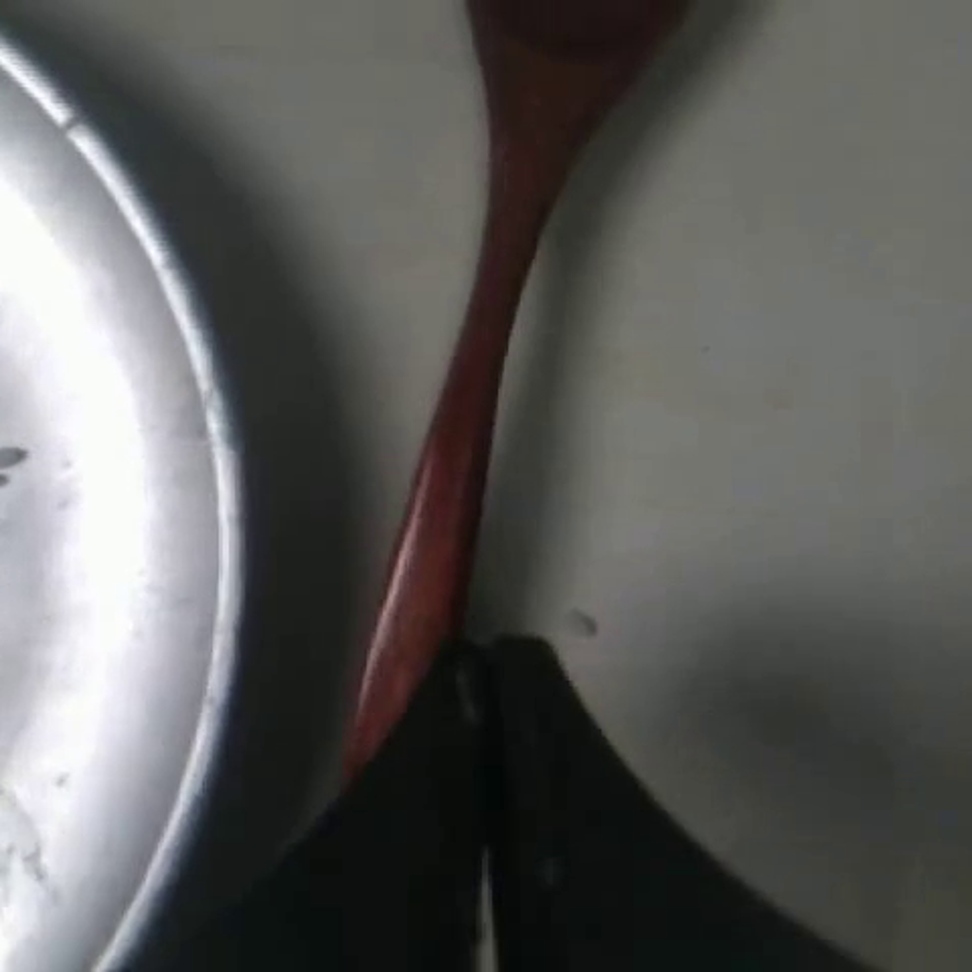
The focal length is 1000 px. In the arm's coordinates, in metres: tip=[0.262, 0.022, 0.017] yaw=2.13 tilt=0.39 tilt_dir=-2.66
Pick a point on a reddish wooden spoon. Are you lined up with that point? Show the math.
Reddish wooden spoon: pixel (559, 59)
Going straight down, the gripper lands at: (486, 655)
Offset right in the picture ≈ 0.009 m
Offset up in the picture ≈ 0.094 m
Picture right, in the arm's axes = (cos(yaw), sin(yaw)) = (cos(2.13), sin(2.13)) = (-0.531, 0.848)
Picture up, in the arm's axes = (-sin(yaw), cos(yaw)) = (-0.848, -0.531)
Move = offset right × picture right + offset up × picture up = 0.009 × (-0.531, 0.848) + 0.094 × (-0.848, -0.531) = (-0.084, -0.042) m
Goal = tip + move = (0.262, 0.022) + (-0.084, -0.042) = (0.178, -0.020) m
Distance to move = √((-0.084)² + (-0.042)²) = 0.094 m
Lined up (within 0.02 m)? 0.094 ≥ 0.02, so no
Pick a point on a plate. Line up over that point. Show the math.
Plate: pixel (47, 497)
Going straight down, the gripper lands at: (486, 655)
Offset right in the picture ≈ -0.066 m
Offset up in the picture ≈ 0.024 m
Picture right, in the arm's axes = (cos(yaw), sin(yaw)) = (cos(2.13), sin(2.13)) = (-0.531, 0.848)
Picture up, in the arm's axes = (-sin(yaw), cos(yaw)) = (-0.848, -0.531)
Move = offset right × picture right + offset up × picture up = -0.066 × (-0.531, 0.848) + 0.024 × (-0.848, -0.531) = (0.015, -0.069) m
Goal = tip + move = (0.262, 0.022) + (0.015, -0.069) = (0.277, -0.047) m
Distance to move = √(0.015² + (-0.069)²) = 0.071 m
Lined up to begin with (within 0.02 m)? 0.071 ≥ 0.02, so no
